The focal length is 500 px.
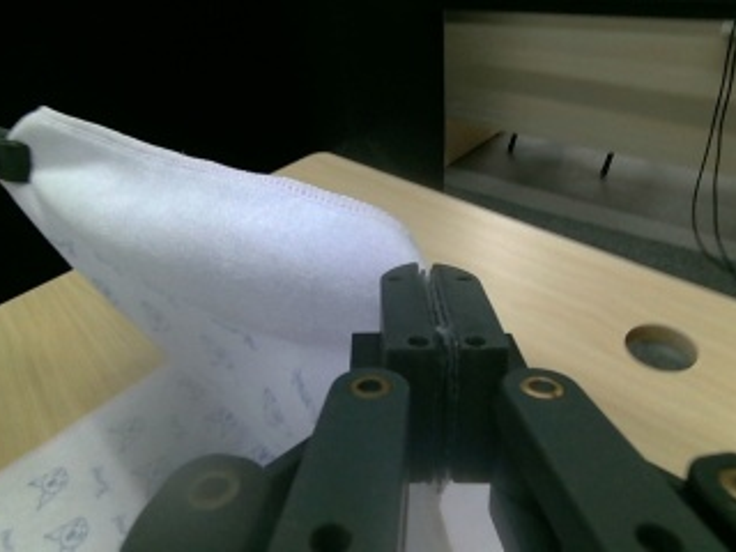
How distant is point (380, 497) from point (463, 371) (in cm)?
3.2

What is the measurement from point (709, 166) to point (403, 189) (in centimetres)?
114.6

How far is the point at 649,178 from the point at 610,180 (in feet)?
0.439

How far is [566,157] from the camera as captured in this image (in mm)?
2045

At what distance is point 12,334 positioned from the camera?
1.722 ft

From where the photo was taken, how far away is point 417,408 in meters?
0.080

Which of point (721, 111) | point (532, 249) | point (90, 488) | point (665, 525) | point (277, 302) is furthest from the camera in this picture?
point (721, 111)

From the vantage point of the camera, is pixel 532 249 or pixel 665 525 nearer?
pixel 665 525

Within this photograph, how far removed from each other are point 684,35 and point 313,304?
1.474 meters

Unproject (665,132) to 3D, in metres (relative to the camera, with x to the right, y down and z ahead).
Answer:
(0.851, -0.411, 1.397)

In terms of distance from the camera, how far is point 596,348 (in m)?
0.382

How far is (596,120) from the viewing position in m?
1.543

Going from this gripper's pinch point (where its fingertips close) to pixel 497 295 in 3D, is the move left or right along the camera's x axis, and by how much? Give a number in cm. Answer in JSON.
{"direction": "right", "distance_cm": 10.5}

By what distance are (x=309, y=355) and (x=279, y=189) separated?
0.200ft

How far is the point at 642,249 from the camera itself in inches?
59.22

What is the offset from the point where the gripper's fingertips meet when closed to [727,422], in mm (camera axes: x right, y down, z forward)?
(222, 89, 204)

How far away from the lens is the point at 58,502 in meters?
0.351

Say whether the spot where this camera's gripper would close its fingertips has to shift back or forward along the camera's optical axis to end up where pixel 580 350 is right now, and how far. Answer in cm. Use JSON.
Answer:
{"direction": "forward", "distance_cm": 27.0}

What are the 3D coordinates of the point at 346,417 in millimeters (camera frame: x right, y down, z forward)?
(-3, 18, 63)

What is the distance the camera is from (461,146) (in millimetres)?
2198

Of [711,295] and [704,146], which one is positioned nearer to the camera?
[711,295]

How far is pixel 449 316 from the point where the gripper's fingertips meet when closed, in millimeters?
23

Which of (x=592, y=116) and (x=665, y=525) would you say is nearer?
(x=665, y=525)

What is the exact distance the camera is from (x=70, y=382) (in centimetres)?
45.1

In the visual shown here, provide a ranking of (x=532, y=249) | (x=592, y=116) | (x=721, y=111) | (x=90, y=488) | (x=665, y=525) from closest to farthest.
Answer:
1. (x=665, y=525)
2. (x=90, y=488)
3. (x=532, y=249)
4. (x=721, y=111)
5. (x=592, y=116)

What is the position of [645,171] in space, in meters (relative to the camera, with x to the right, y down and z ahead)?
(1.047, -0.395, 1.852)

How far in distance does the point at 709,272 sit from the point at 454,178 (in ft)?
3.294
